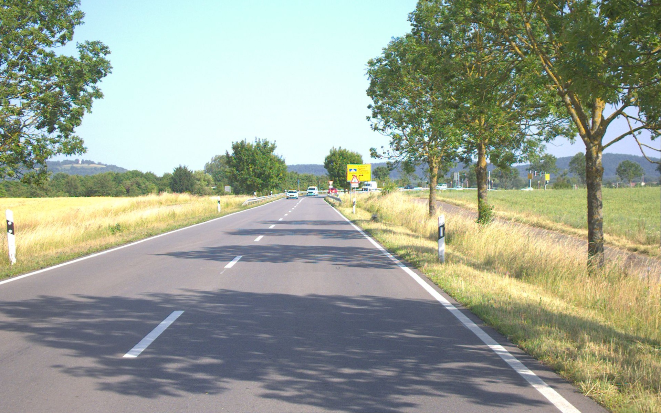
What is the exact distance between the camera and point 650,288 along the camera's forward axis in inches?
703

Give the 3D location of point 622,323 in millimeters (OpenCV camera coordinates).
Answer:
(3918, 1597, 15731)

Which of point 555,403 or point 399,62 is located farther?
point 399,62

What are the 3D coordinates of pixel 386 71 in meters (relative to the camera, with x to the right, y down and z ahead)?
(1.68, -3.80, 34.39)

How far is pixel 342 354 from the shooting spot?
10833mm

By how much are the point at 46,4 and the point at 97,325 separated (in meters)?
15.1

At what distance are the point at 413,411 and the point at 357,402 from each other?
0.52 meters

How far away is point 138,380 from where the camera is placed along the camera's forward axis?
9355mm

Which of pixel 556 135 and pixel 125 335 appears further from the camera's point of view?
pixel 556 135

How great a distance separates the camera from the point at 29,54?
30.1 m

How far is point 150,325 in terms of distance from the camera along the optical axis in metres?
13.0

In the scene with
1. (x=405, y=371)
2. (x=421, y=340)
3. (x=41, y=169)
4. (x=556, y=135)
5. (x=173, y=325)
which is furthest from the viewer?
(x=556, y=135)

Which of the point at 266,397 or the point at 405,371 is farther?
the point at 405,371

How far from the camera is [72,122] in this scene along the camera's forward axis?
1104 inches

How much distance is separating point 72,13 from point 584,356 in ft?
63.2

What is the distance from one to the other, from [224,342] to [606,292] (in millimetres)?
8884

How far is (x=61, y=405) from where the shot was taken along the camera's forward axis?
27.3 ft

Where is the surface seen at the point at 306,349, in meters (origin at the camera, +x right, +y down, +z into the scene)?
(-0.20, 1.38, 11.12)

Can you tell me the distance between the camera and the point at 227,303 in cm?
1555

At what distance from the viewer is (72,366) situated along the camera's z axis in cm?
1009

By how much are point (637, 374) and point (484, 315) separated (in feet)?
15.0

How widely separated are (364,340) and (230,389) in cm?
304

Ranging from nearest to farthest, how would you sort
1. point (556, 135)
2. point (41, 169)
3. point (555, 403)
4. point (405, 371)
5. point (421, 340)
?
point (555, 403), point (405, 371), point (421, 340), point (41, 169), point (556, 135)
